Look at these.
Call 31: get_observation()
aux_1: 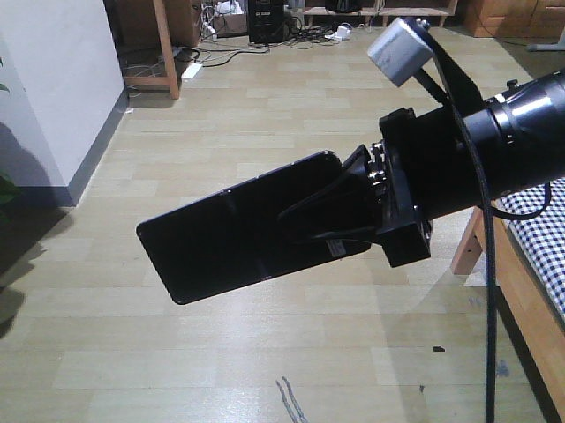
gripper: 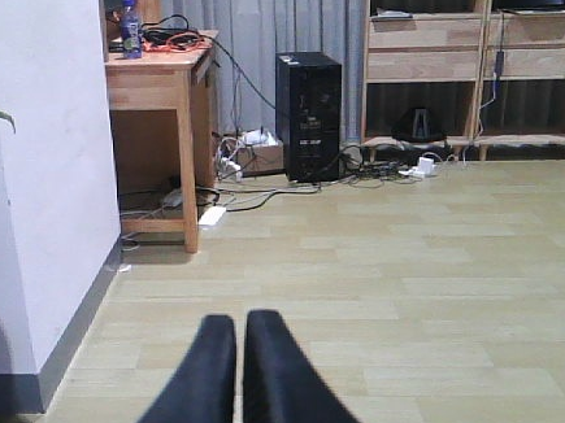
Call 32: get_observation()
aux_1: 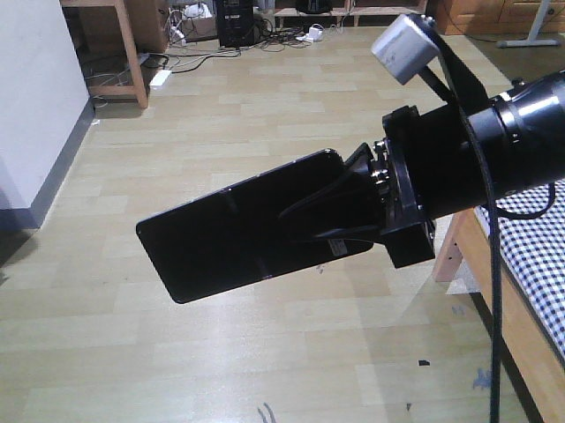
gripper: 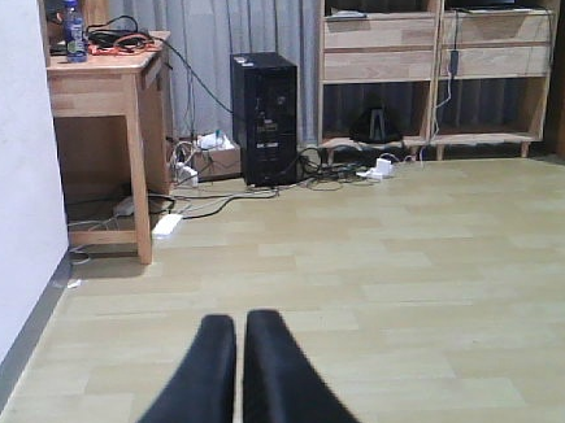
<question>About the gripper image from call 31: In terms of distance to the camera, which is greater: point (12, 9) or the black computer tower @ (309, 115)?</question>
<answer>The black computer tower @ (309, 115).</answer>
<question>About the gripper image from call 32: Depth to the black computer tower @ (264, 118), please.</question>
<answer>3.04 metres.</answer>
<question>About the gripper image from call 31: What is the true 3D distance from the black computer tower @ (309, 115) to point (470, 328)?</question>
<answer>1.65 metres.</answer>
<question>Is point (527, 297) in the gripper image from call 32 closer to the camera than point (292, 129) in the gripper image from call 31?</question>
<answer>Yes.</answer>
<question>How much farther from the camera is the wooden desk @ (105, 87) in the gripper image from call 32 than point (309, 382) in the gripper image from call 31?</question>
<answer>2.03 metres.</answer>
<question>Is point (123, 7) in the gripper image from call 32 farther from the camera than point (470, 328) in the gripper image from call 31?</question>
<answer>Yes.</answer>
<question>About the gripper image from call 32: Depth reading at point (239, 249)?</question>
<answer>2.46 metres.</answer>
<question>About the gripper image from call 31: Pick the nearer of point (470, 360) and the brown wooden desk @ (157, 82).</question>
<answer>Point (470, 360).</answer>
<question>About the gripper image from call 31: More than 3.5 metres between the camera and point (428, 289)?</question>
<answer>No.</answer>
